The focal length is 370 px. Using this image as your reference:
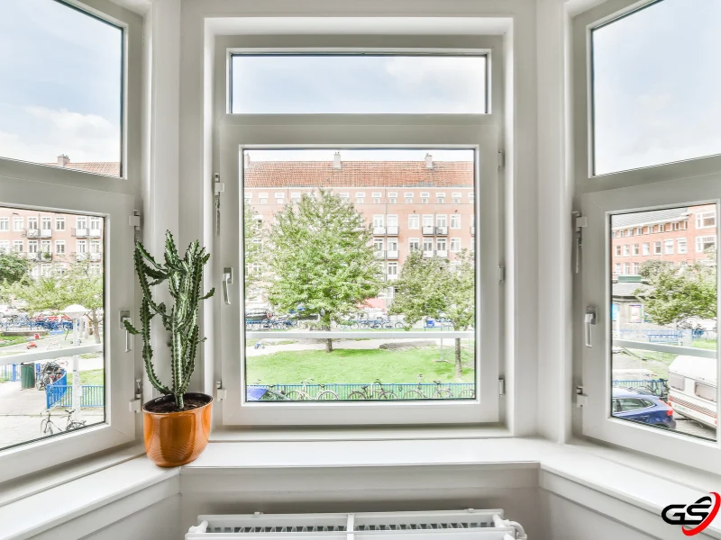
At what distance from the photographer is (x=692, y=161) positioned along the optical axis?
3.73ft

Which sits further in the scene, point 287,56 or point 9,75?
point 287,56

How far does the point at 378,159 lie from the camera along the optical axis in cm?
150

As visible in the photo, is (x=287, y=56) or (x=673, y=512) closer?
(x=673, y=512)

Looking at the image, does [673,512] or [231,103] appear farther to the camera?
[231,103]

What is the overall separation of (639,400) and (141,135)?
6.48ft

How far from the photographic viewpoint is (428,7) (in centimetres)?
139

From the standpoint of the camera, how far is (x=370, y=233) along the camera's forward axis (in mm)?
1494

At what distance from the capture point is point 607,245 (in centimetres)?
131

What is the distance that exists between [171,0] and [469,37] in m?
1.13

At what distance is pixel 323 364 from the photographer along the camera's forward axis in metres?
1.51

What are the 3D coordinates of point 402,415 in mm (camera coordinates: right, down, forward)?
(165, 572, 1468)

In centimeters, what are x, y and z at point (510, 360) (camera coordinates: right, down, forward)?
(58, 35, 144)

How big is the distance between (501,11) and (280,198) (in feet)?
3.59

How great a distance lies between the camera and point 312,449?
1.32 metres

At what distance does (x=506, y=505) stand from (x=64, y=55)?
210 cm

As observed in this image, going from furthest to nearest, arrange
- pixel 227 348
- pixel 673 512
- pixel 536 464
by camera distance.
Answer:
pixel 227 348 → pixel 536 464 → pixel 673 512

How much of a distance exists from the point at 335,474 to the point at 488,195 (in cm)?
115

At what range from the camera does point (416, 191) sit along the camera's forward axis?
1.50 meters

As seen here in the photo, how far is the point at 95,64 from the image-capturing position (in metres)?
1.30

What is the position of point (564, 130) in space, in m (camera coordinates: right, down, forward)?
(0.74, -0.50, 1.35)

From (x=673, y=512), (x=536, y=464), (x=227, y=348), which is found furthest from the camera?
(x=227, y=348)

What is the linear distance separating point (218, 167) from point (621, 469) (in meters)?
1.74
